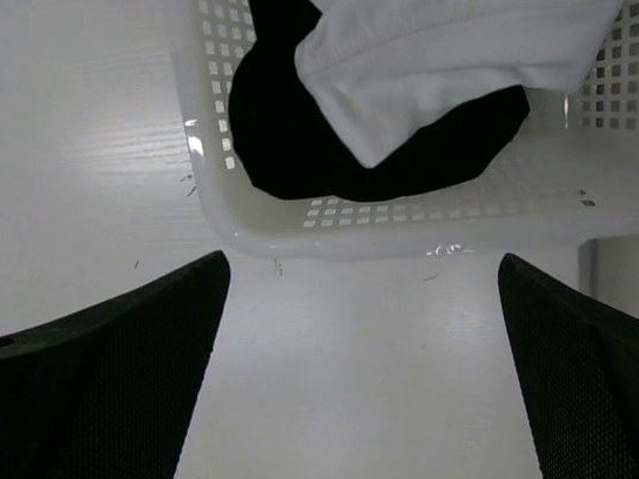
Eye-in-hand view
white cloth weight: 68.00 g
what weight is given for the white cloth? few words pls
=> 68.00 g
State whether the black garment at [288, 135] appears left or right of the gripper. Return JSON.
=> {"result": "left"}
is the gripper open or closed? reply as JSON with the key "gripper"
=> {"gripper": "open"}
Test item: indicate whether the white garment at [464, 6] is located left or right of the gripper. Return JSON.
=> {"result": "right"}
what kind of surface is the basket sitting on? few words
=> a pale, light-coloured flat surface
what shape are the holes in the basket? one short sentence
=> The holes are small and roughly square.
